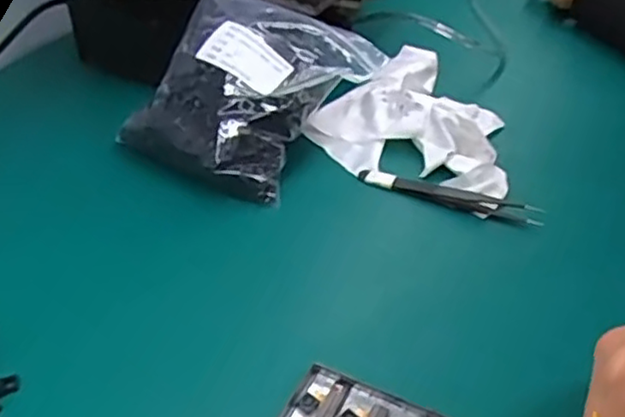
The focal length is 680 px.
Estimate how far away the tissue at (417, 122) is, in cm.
52.3
